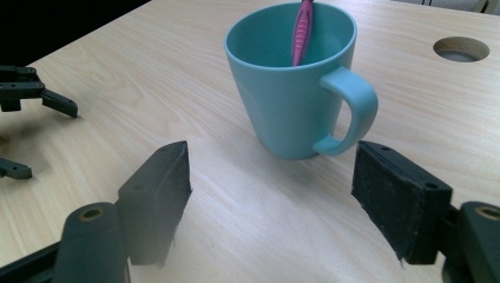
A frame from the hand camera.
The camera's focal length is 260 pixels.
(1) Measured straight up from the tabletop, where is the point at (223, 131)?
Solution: 0.0 centimeters
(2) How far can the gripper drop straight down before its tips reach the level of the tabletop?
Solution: 9.8 centimeters
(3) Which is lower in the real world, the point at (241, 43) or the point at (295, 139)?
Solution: the point at (295, 139)
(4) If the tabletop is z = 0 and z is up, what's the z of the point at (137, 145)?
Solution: 0.0 centimeters
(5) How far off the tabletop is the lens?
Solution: 18.8 centimeters
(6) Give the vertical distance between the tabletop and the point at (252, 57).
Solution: 7.2 centimeters
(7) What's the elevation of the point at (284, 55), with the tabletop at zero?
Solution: 6.3 centimeters
